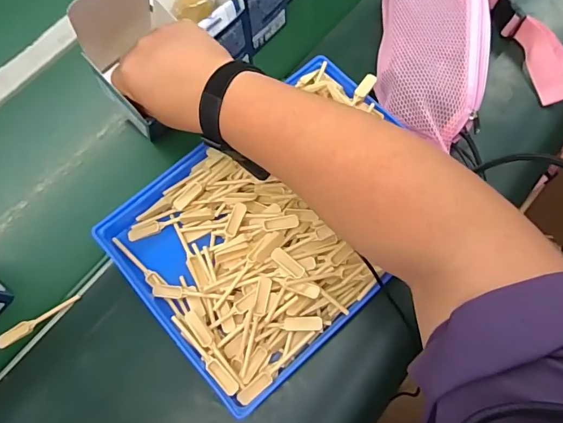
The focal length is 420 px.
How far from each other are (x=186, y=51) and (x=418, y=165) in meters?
0.219

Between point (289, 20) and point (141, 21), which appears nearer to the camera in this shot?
point (141, 21)

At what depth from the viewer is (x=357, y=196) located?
27.1cm

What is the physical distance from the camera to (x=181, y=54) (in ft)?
1.155

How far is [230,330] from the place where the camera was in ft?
1.306

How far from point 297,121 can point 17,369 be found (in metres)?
0.366

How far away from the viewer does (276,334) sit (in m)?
0.398

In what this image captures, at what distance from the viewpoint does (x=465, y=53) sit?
17.69 inches

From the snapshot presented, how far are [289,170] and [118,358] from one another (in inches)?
9.89

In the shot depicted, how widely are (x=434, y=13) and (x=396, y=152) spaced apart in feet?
1.010

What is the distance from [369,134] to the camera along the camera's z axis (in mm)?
275

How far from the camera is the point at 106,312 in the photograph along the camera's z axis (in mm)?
420

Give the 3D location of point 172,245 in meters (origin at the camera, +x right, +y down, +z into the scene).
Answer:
(-0.114, 0.036, 0.444)

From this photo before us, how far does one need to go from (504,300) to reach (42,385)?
1.368 ft

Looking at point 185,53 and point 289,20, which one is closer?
point 185,53

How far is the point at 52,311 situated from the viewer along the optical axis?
44.2 centimetres

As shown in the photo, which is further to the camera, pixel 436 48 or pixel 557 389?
pixel 436 48

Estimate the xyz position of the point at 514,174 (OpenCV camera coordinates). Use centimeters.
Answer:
(25.8, -4.1, 45.3)

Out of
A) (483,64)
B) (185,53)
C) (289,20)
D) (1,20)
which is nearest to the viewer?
(185,53)

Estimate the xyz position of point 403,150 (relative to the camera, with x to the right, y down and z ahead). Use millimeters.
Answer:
(79, -40, 266)

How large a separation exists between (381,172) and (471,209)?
2.28 inches

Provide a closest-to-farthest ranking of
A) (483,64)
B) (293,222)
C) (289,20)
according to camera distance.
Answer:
(293,222)
(483,64)
(289,20)

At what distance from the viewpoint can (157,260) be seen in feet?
1.452
